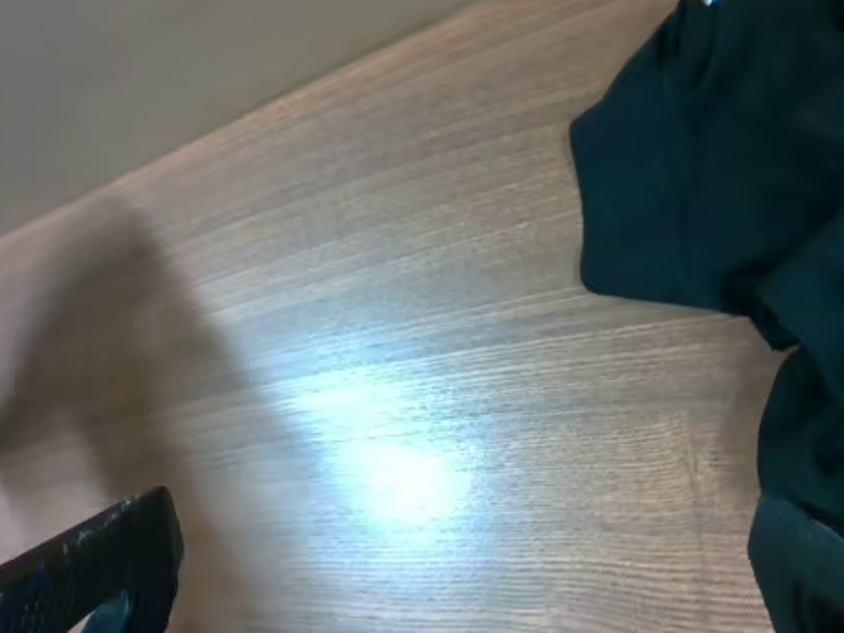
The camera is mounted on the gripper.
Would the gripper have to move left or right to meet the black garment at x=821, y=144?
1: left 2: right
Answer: 2
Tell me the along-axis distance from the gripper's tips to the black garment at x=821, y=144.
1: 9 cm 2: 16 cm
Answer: 2
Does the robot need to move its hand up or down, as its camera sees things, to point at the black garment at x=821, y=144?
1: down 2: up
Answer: 2
